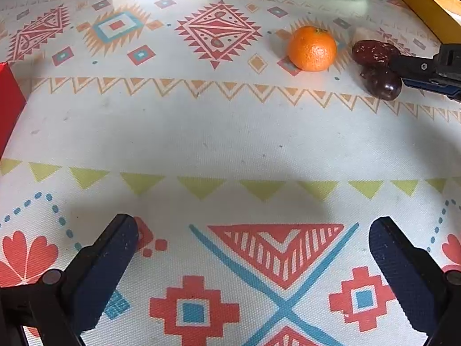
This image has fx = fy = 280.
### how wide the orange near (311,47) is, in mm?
Approx. 35 millimeters.

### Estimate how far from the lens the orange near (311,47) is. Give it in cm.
Approx. 18.1 centimeters.

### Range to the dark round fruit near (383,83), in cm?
Approx. 18.2 centimeters.

